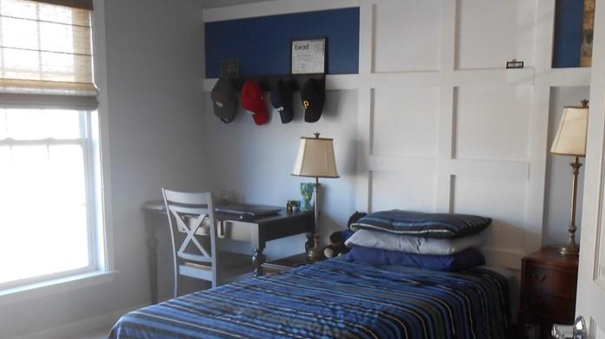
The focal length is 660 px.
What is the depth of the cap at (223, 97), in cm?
463.4
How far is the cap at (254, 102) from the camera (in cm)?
447.8
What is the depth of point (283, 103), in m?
4.28
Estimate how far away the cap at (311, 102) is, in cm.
410.9
